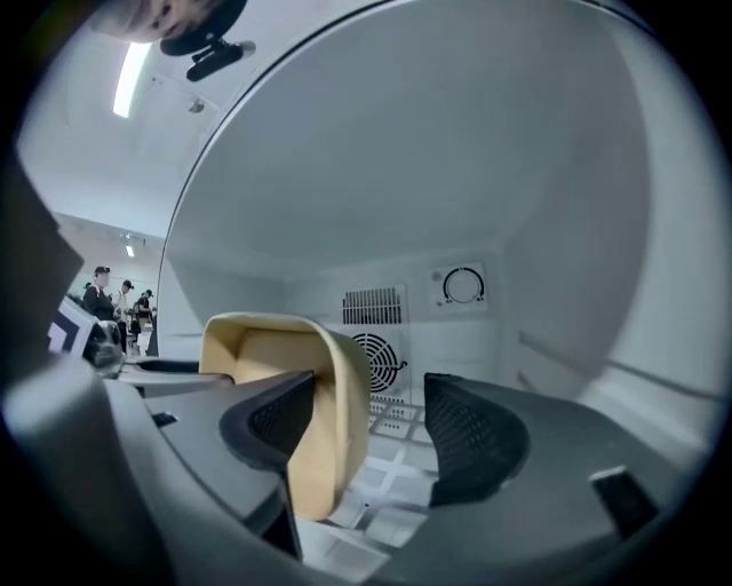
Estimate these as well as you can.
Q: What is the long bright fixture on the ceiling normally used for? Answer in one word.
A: Lighting
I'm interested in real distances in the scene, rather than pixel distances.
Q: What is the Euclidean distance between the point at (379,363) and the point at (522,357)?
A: Best guess: 166 mm.
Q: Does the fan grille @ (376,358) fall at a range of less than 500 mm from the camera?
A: yep
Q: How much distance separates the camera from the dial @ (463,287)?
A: 189 mm or so.
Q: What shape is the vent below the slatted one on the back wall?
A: It is round, with curved slots arranged in rings.
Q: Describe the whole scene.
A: A gripper with dark textured pads reaches into a white, box-like compartment with vents on its back wall, where a pale yellow container stands on its side by the left finger. Outside the compartment on the left, several people in dark caps are in a bright room. The view is curved by a fisheye lens and has dark corners.
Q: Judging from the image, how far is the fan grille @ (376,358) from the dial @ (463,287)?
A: About 142 mm, straight-line.
